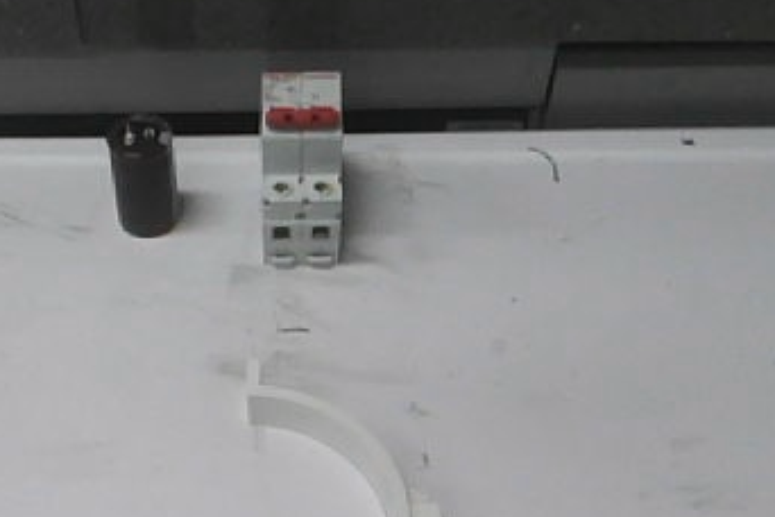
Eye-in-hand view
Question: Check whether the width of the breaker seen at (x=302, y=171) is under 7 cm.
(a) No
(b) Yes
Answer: b

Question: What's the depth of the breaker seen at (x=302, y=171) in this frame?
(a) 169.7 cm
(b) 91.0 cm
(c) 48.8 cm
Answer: c

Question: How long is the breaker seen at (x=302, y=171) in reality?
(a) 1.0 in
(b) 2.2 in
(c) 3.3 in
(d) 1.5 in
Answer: c

